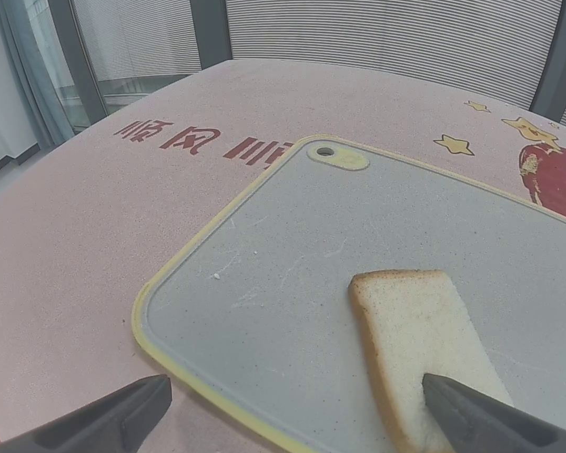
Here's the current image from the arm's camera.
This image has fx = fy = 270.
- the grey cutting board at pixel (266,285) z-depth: 13 centimeters
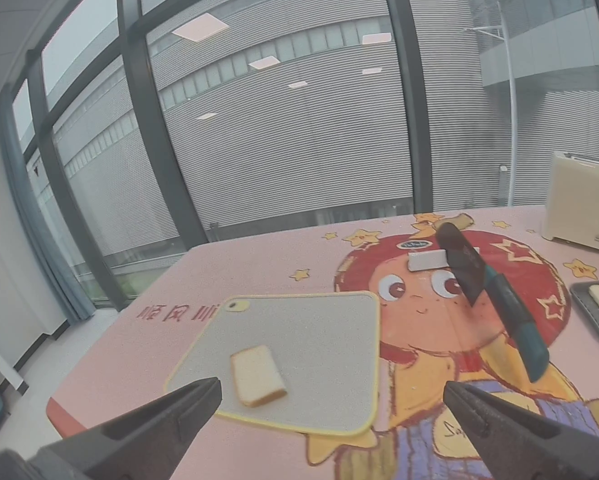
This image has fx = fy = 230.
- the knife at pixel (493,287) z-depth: 19 centimeters
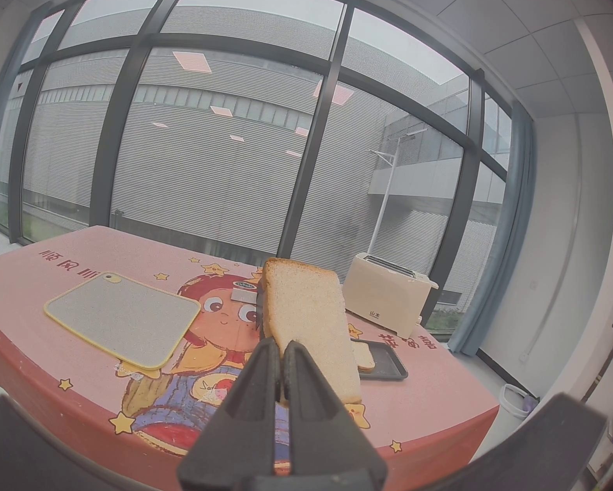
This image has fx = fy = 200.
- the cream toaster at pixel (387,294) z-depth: 52 centimeters
